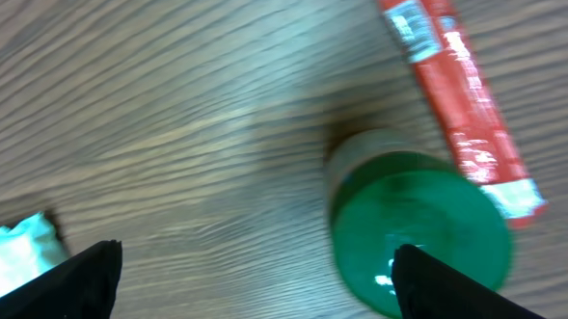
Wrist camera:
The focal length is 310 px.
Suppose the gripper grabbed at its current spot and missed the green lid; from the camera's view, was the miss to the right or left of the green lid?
Left.
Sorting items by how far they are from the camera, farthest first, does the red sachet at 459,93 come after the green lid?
No.
